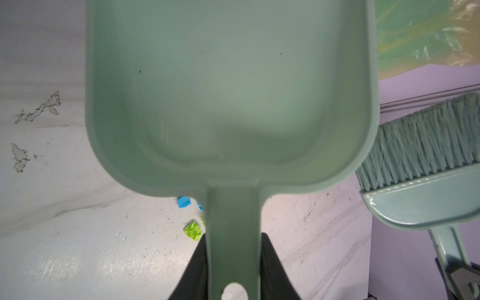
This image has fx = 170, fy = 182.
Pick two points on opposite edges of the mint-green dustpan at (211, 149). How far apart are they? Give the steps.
Actual size ≈ 12.9 cm
Edge pixels: (92, 149), (369, 149)
Size in pixels = 369 - 92 = 277 px
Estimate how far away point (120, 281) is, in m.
0.222
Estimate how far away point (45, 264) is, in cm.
18.6
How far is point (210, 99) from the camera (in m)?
0.103
